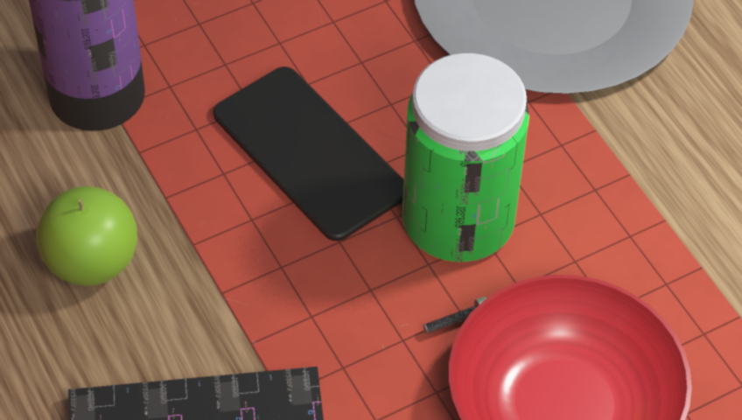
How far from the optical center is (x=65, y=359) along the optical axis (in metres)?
1.32

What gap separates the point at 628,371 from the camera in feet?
4.31

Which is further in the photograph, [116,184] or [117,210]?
[116,184]

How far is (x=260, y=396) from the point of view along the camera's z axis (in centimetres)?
129.3

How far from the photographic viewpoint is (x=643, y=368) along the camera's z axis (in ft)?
4.29

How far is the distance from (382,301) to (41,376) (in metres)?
0.25

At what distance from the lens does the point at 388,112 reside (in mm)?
1458

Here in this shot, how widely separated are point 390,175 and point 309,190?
2.50 inches

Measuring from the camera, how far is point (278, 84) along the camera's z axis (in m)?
1.46

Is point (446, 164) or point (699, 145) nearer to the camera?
point (446, 164)

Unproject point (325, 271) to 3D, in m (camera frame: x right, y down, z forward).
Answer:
(-0.034, 0.046, 1.369)

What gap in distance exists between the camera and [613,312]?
4.335 ft

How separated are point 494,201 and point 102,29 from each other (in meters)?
0.31

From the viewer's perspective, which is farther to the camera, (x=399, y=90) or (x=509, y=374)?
(x=399, y=90)

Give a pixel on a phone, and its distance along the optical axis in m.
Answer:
(311, 153), 1.423 m

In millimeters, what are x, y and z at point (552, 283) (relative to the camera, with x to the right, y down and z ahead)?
(129, 52, 1321)

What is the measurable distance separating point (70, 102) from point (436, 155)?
0.31 meters

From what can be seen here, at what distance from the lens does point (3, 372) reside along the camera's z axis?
51.82 inches
